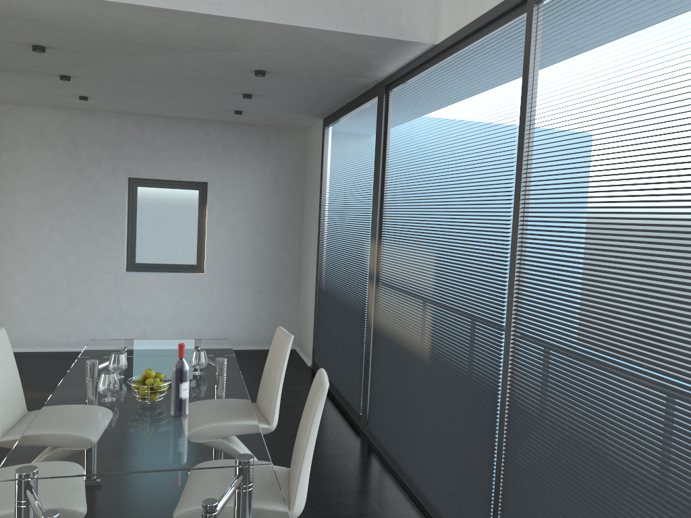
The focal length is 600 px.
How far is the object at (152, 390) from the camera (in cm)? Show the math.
Edges: (128, 381), (170, 384)
Physical size ≈ 20.1 cm
Size in pixels = √((170 - 128)² + (384 - 381)²) = 42 px
Distance from the camera = focal length · physical size / size in pixels = 600 · 20.1 / 42 = 287.1 cm
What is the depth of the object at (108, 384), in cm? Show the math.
Edges: (109, 370), (109, 402)
Physical size ≈ 15.2 cm
Size in pixels = 402 - 370 = 32 px
Distance from the camera = focal length · physical size / size in pixels = 600 · 15.2 / 32 = 285.0 cm
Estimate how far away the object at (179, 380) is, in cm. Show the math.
Edges: (182, 343), (179, 416)
Physical size ≈ 33.1 cm
Size in pixels = √((182 - 179)² + (416 - 343)²) = 73 px
Distance from the camera = focal length · physical size / size in pixels = 600 · 33.1 / 73 = 272.1 cm
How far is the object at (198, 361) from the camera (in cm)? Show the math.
Edges: (200, 346), (198, 375)
Physical size ≈ 16.5 cm
Size in pixels = √((200 - 198)² + (375 - 346)²) = 29 px
Distance from the camera = focal length · physical size / size in pixels = 600 · 16.5 / 29 = 341.4 cm
